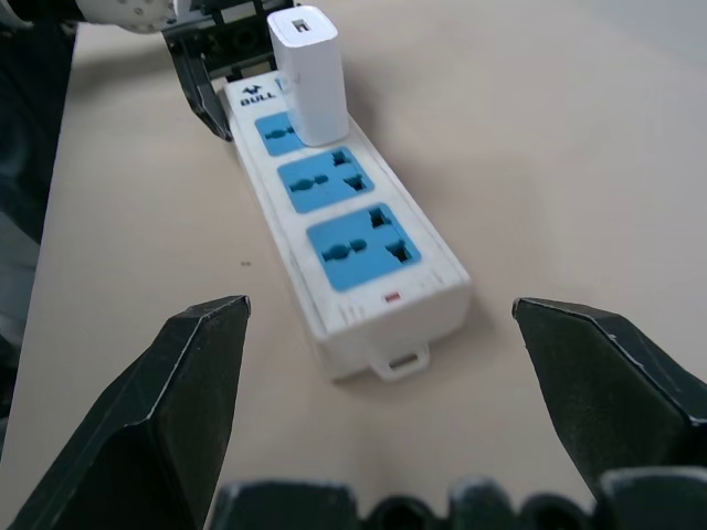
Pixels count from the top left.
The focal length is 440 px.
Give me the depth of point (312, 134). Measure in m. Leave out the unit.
0.191
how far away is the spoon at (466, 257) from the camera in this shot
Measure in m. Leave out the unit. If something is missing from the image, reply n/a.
n/a
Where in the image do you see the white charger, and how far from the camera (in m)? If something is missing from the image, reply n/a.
(306, 75), 0.172m
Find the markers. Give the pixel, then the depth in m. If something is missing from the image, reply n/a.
n/a
